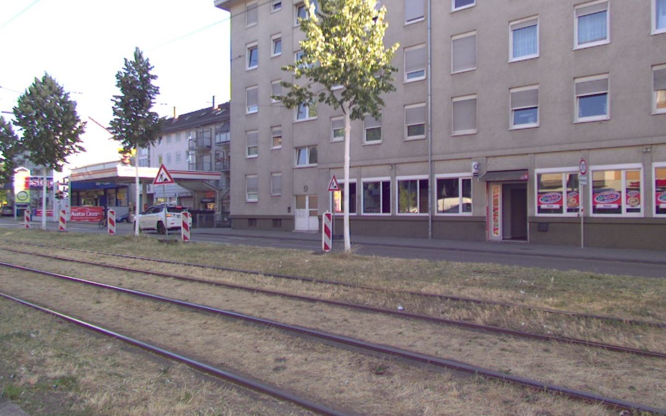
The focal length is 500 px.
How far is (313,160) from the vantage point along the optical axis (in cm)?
3018

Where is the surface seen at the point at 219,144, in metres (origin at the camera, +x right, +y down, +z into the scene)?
(-12.93, -7.07, 56.71)

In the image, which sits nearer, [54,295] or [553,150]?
[54,295]

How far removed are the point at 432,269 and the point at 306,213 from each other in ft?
59.2

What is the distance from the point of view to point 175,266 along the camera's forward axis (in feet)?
40.4

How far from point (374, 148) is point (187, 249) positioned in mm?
11451

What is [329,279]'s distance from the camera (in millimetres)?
9845

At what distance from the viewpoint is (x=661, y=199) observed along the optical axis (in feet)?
55.9

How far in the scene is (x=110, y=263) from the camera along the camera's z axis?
1352 centimetres

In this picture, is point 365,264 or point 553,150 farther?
point 553,150

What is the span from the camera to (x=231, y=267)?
12.2 metres

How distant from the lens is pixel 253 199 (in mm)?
31253

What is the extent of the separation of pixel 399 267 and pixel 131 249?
10.2 meters

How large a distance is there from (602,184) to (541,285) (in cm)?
2095

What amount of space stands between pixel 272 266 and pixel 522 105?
13.3 metres

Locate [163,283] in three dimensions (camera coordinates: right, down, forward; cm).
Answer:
(-330, 142, 972)

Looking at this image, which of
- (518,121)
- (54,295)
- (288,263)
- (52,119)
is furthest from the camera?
(52,119)

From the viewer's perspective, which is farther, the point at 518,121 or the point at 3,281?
the point at 518,121

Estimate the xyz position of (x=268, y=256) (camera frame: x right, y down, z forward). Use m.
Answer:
(-1.85, 1.34, 14.23)

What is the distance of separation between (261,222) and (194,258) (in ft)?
53.1

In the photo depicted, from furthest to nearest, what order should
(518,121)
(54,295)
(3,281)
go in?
(518,121), (3,281), (54,295)

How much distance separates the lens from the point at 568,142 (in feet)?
61.8

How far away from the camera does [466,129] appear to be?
71.0 feet
